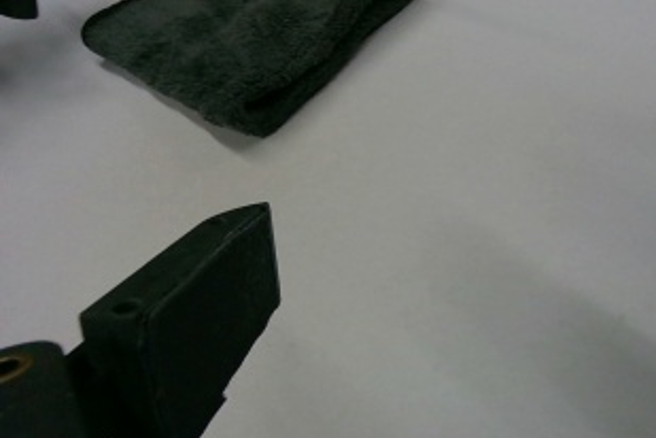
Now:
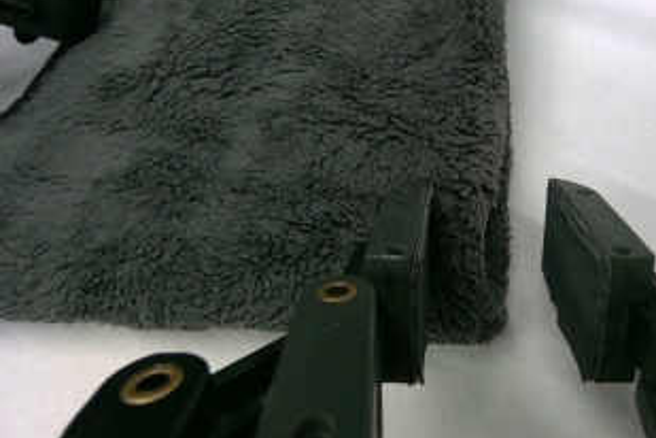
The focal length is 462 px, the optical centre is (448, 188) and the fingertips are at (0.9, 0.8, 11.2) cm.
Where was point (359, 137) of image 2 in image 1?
[283, 50]
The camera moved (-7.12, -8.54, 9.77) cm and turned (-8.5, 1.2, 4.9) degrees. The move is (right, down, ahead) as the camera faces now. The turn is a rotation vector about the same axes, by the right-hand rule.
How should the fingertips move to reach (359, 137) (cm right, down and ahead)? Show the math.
In image 1: (283, 50)
Lens distortion: small
With the camera's turn undone = (283, 50) rotated by (8.5, -1.2, -4.9) degrees = (247, -14)
Disparity in y = -14 − 137 = -151 px
Pixels from centre = -14 − 188 = -202 px
Depth = (focal length × move down − pixels from centre × move ahead) ÷ disparity = (462 × (-8.54) − (-202) × 9.77) ÷ (-151) = (-3945.48 − (-1973.54)) ÷ (-151) = -1971.94 ÷ (-151) = 13.1 cm
Right of the camera = (x − centre x) × depth ÷ focal length = (359 − 448) × 13.1 ÷ 462 = -2.5 cm
Down from the camera = (y − centre y) × depth ÷ focal length = (137 − 188) × 13.1 ÷ 462 = -1.4 cm
From the fingertips = (right, down, depth) − fingertips = (-2.5, -1.4, 13.1) − (0.9, 0.8, 11.2) = (-3.4, -2.2, 1.9) cm
Is that point where the fingertips would close? no
